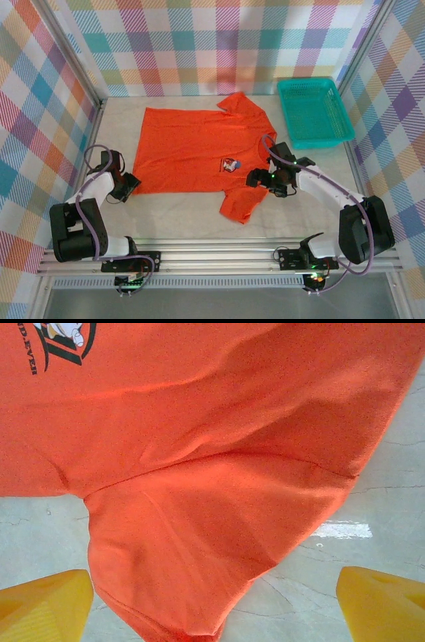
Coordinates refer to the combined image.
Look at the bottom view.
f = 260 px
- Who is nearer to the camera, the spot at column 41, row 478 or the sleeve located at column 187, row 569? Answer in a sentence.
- Comparing the spot at column 41, row 478 with the sleeve located at column 187, row 569, the nearer to the camera is the sleeve located at column 187, row 569.
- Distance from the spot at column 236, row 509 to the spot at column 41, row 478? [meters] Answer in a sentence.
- Going straight from the spot at column 41, row 478 to the spot at column 236, row 509 covers 0.163 m.
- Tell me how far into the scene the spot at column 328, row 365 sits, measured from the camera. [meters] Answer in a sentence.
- The distance from the camera to the spot at column 328, row 365 is 0.109 m.
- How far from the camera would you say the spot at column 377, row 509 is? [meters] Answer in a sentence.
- In this image, the depth of the spot at column 377, row 509 is roughly 0.121 m.
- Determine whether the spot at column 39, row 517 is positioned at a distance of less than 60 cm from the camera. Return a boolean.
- true
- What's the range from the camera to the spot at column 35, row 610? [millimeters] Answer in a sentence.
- The spot at column 35, row 610 is at a depth of 66 mm.
